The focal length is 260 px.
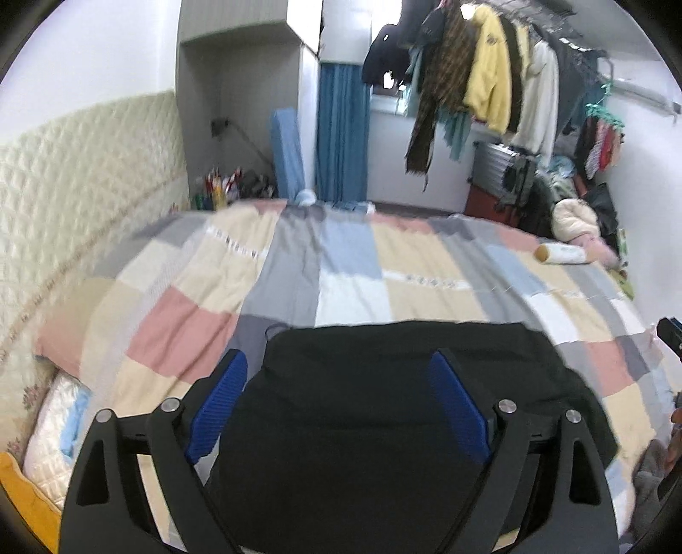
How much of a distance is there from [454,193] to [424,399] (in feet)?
7.76

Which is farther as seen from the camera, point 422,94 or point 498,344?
point 422,94

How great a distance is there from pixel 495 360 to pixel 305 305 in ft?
1.24

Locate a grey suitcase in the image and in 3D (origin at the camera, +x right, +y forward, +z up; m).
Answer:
(498, 170), at (1.213, 1.574, 0.834)

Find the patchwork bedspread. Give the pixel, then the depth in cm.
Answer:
[350,264], 65.2 cm

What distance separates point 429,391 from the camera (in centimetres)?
24.7

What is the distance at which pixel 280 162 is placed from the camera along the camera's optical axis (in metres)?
0.90

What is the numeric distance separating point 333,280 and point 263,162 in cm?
93.4

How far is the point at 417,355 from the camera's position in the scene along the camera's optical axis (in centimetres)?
29.0

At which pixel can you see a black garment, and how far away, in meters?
(383, 383), 0.261 meters

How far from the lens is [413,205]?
7.454 ft

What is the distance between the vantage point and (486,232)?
0.84m

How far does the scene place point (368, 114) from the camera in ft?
5.54

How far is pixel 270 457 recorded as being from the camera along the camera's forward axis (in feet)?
0.66

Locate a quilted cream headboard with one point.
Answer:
(85, 170)

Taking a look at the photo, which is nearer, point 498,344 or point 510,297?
point 498,344

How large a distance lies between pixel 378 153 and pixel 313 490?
2210 millimetres

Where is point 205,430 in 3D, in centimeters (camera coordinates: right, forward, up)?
(-4.1, 6.4, -4.6)

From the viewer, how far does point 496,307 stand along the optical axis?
558mm

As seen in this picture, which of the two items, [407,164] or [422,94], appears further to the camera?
[407,164]

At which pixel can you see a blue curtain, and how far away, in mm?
(341,132), 1757 mm

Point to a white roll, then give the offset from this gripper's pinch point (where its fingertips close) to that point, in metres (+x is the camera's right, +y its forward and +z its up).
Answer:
(562, 253), offset (0.848, 0.583, 0.139)

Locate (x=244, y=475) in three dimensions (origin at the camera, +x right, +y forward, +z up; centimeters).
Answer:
(-8.8, 18.6, -18.5)
